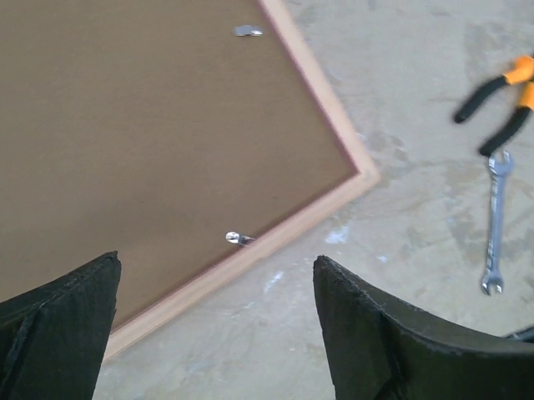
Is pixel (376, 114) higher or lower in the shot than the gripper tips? In the shot, pixel (376, 114) appears higher than the gripper tips.
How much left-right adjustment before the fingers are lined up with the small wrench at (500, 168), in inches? Maybe 10.1 in to the right.
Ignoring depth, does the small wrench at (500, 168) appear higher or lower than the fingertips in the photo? The small wrench at (500, 168) is higher in the photo.
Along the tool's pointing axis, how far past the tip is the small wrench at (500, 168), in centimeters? The small wrench at (500, 168): 16.5 cm.
